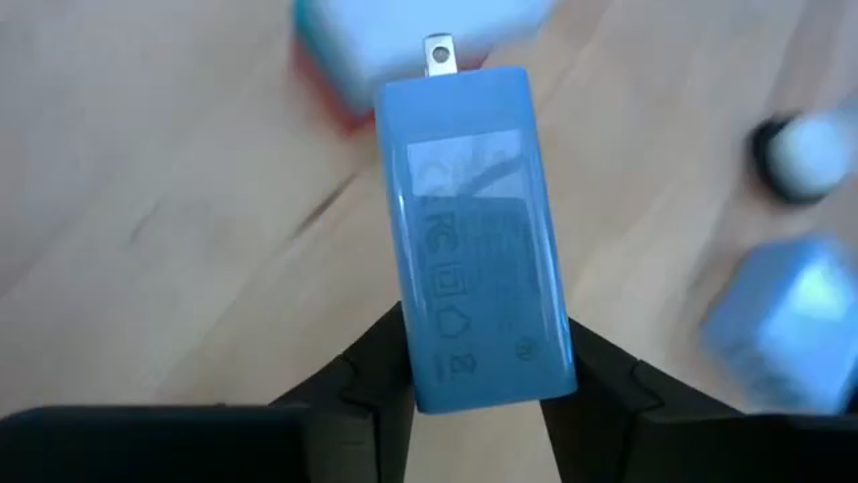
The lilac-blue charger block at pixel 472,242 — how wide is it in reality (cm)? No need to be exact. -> 3 cm
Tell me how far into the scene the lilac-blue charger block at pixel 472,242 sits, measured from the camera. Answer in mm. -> 75 mm
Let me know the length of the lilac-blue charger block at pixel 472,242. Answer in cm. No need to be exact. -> 6 cm
